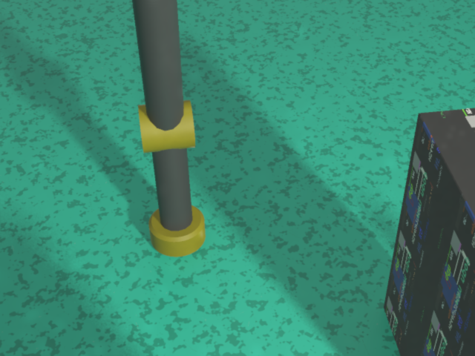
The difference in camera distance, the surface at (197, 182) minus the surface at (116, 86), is -186 mm.
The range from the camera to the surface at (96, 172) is 1049 mm.
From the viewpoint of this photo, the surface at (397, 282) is 789 mm away.
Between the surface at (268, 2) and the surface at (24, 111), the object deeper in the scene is the surface at (268, 2).
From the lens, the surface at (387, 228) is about 953 mm away.
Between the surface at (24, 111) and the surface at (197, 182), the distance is 333 mm.
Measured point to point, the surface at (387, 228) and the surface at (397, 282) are 173 mm apart.
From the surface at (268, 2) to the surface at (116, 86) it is 385 mm.
